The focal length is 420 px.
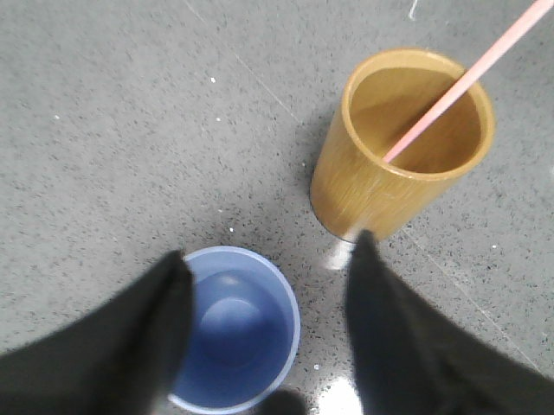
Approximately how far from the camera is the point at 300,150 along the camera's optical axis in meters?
0.361

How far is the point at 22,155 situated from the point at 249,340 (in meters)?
0.237

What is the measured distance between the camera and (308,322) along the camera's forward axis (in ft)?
1.021

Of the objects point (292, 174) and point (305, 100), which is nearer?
point (292, 174)

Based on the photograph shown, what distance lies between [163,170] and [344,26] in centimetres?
22.3

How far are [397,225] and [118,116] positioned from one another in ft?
0.812

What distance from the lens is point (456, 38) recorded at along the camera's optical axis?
0.414 m

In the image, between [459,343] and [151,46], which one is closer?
[459,343]

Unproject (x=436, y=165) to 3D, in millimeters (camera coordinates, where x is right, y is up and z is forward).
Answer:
(102, 15, 274)

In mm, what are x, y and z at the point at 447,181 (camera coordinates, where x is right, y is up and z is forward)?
(85, 4, 214)

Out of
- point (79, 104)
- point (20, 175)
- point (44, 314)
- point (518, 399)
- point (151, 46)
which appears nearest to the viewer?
point (518, 399)

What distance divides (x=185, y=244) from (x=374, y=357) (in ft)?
0.831

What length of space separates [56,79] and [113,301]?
13.76 inches

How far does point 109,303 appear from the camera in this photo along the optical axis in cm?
8.8

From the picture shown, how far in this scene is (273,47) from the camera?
399mm

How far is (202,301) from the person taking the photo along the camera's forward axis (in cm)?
30.1

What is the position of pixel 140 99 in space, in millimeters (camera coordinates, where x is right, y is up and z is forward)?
(-120, 77, 373)

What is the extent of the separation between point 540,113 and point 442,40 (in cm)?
11.2

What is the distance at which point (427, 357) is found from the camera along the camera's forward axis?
0.233ft

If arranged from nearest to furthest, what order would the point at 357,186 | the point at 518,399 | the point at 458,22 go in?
the point at 518,399, the point at 357,186, the point at 458,22

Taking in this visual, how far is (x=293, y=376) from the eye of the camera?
11.75 inches

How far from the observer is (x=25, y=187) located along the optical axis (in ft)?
1.115

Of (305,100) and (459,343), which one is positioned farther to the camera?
(305,100)
